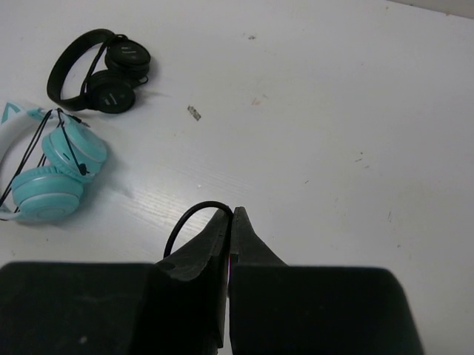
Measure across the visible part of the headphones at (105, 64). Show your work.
Physical size ≈ 14.2 cm
Edge pixels: (79, 109), (123, 35)
Size in the image = √((123 − 79)² + (109 − 35)²) = 86 px
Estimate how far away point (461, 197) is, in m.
0.382
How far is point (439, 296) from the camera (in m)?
0.350
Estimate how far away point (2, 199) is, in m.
0.404
